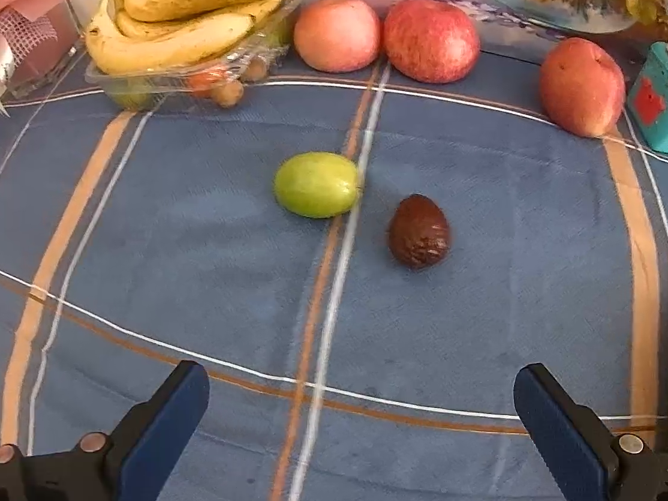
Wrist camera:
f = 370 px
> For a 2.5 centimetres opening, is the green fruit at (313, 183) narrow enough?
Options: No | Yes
No
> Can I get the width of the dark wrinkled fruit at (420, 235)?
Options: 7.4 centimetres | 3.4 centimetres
3.4 centimetres
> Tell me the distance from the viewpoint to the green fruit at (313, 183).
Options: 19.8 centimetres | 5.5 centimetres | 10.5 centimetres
19.8 centimetres
